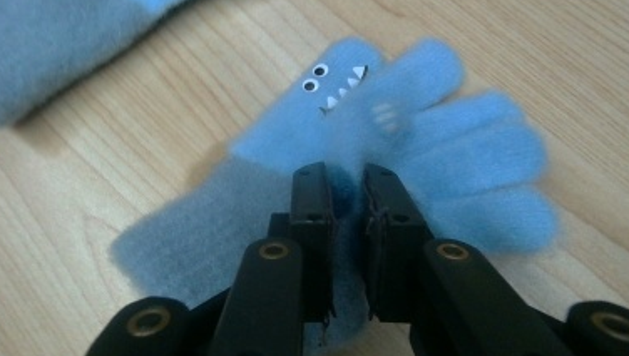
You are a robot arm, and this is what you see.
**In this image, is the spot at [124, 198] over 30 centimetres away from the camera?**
no

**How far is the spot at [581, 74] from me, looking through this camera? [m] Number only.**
0.132

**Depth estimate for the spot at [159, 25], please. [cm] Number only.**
13.3

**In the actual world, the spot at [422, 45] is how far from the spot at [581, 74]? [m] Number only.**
0.059

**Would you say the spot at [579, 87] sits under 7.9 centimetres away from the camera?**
no

